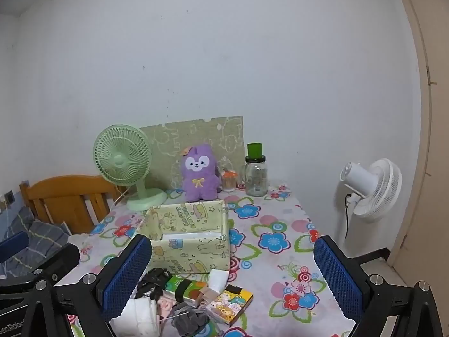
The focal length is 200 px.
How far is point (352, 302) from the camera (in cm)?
6.1
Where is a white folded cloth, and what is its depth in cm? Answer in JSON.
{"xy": [138, 317], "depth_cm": 23.9}
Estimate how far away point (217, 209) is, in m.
0.488
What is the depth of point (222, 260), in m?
0.369
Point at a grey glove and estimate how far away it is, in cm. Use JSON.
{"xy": [189, 319], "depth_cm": 24.8}
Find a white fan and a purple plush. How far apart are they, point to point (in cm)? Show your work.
White fan: at (372, 187), depth ≈ 65.1 cm
Purple plush: at (199, 173), depth ≈ 70.1 cm
Difference across the image ≈ 68.8 cm
Depth difference = 70.1 - 65.1 = 5.0 cm
Total distance = √(difference across the image² + depth difference²) = √(68.8² + 5.0²) = 69.0 cm
